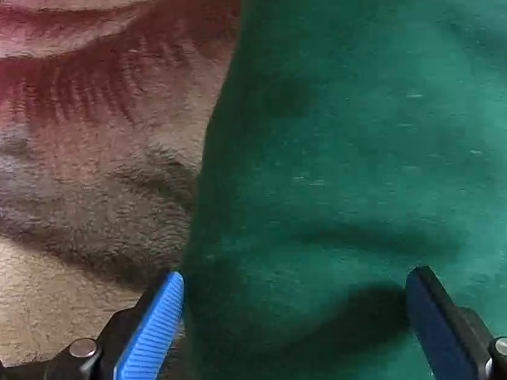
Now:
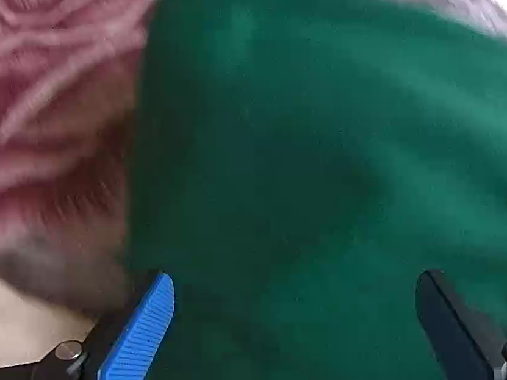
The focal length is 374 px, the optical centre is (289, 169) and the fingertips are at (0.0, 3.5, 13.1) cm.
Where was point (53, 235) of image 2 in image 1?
[39, 139]
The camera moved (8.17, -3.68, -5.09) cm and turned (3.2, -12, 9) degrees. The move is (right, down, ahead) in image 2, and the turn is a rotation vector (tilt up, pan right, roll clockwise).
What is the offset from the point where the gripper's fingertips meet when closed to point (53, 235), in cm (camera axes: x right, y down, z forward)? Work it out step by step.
In image 1: (39, 139)
Lens distortion: too large to triangulate
Depth by eye ≈ 22.7 cm
Right of the camera ≈ -16.9 cm
Down from the camera ≈ 4.7 cm
From the fingertips = (right, down, depth) − fingertips = (-16.9, 4.7, 22.7) − (0.0, 3.5, 13.1) = (-16.9, 1.2, 9.6) cm
Between the fingers? no
